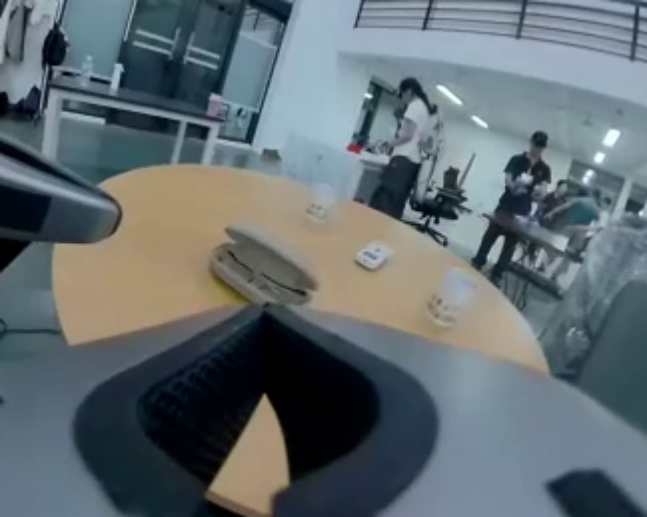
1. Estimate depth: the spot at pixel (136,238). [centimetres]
42.8 centimetres
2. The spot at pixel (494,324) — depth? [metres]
0.622 metres
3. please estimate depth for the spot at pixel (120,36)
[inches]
108.7 inches
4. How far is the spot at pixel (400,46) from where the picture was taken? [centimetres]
397.2 centimetres
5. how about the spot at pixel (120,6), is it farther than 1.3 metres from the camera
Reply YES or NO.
YES
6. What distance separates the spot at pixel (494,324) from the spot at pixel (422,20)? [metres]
4.857 metres
